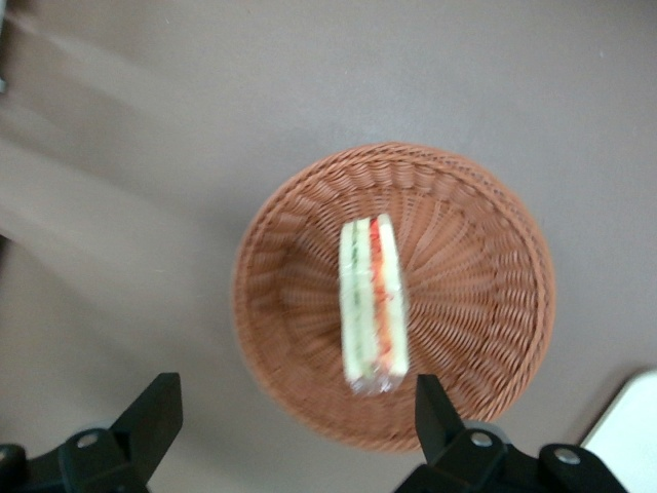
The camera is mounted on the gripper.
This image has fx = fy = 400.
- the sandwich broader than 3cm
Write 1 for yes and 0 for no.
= 1
